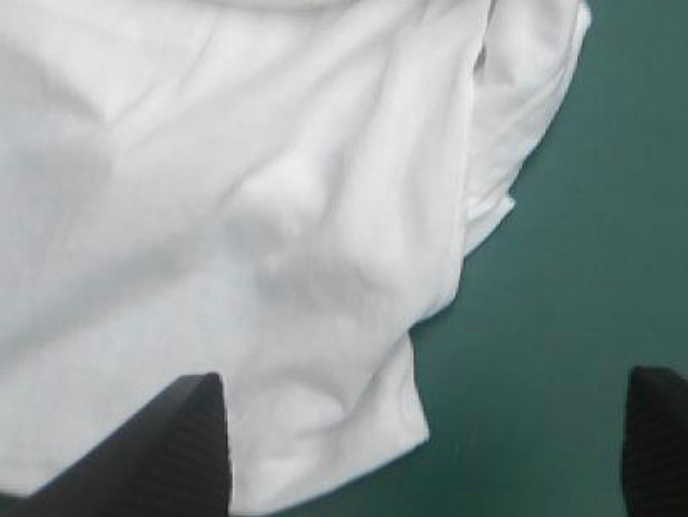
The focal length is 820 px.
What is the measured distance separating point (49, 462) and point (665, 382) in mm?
294

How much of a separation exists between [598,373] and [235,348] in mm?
150

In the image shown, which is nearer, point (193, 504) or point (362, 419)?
point (193, 504)

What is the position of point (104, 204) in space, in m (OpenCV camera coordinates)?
(-0.100, -0.023, 0.357)

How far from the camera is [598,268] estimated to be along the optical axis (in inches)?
13.63

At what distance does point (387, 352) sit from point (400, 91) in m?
0.118

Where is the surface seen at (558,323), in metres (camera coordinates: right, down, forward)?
(0.090, 0.027, 0.343)

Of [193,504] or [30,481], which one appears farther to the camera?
[30,481]

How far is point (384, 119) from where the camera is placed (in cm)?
35.8

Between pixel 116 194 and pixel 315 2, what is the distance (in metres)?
0.124

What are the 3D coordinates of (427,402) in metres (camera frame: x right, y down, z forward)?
(0.035, 0.059, 0.342)

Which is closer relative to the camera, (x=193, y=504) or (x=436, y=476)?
(x=193, y=504)

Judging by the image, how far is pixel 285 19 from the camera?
378 millimetres

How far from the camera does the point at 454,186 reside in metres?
0.331

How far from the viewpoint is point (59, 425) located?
0.350m

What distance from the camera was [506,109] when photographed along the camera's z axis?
0.352 meters

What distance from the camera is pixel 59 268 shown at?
0.358 metres

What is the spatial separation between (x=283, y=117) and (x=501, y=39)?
10.4cm

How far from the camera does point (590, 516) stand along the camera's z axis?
32.8cm

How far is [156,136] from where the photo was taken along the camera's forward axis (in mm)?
359

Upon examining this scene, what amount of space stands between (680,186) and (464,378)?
12.6 centimetres
